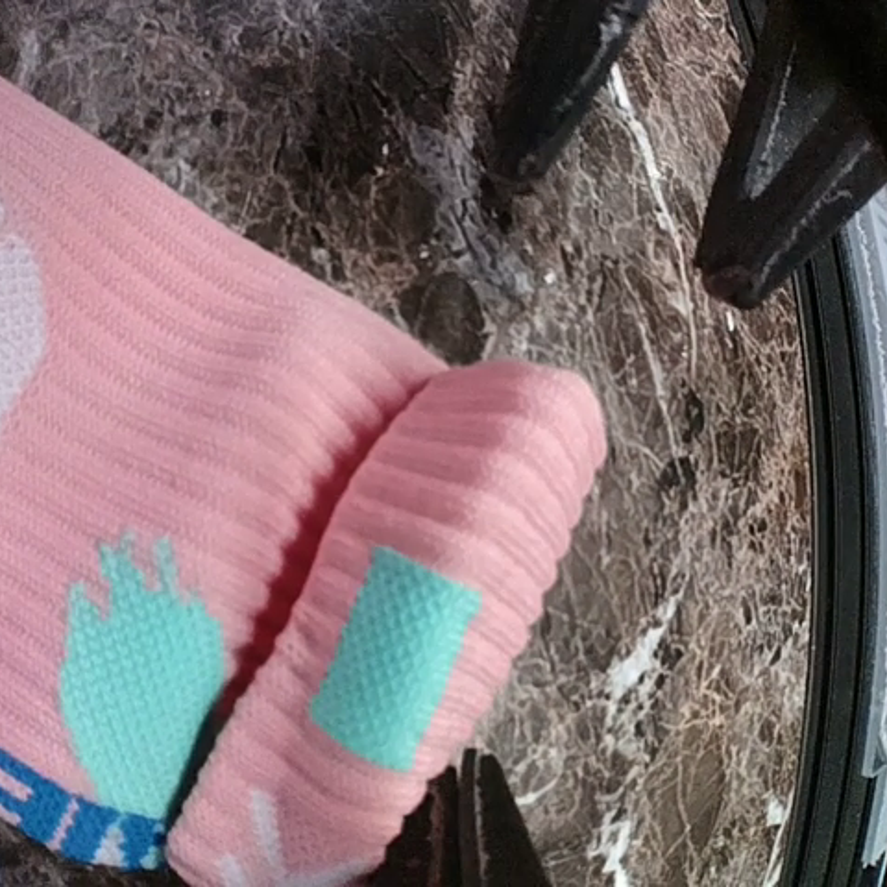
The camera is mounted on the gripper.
<question>How far apart are the fingertips and the pink-and-mint knitted cloth sock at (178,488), in cm?</question>
<answer>roughly 6.4 cm</answer>
